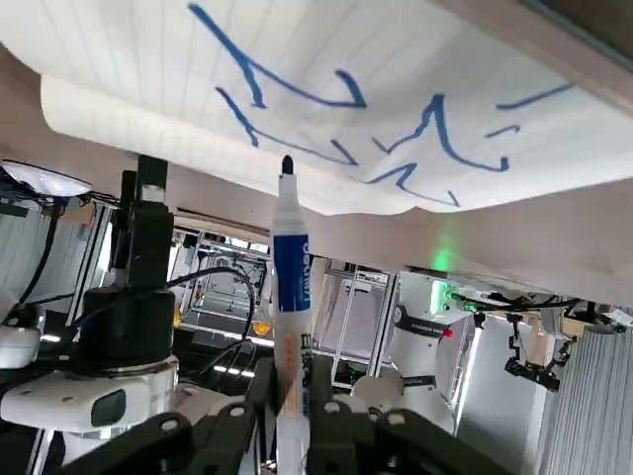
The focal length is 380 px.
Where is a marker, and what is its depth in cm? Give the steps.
Position in the image: (289, 232)
Edge pixels: (275, 315), (310, 314)
Apparent size = sqrt((310 - 275)^2 + (315 - 314)^2) = 35 px
Physical size ≈ 1.2 cm
Distance = focal length * physical size / apparent size = 380 * 1.2 / 35 = 13.0 cm
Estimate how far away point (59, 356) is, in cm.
29.1
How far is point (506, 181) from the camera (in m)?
0.161
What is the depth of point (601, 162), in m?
0.125
